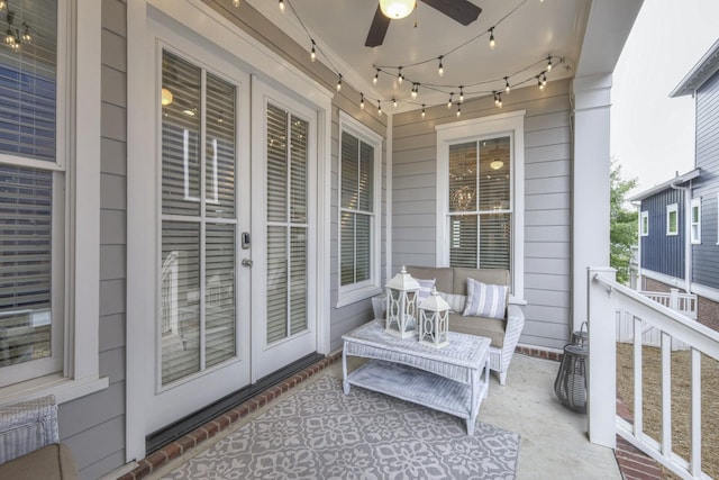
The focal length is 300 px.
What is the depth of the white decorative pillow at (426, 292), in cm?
330.0
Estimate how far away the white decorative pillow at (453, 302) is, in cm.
326.0
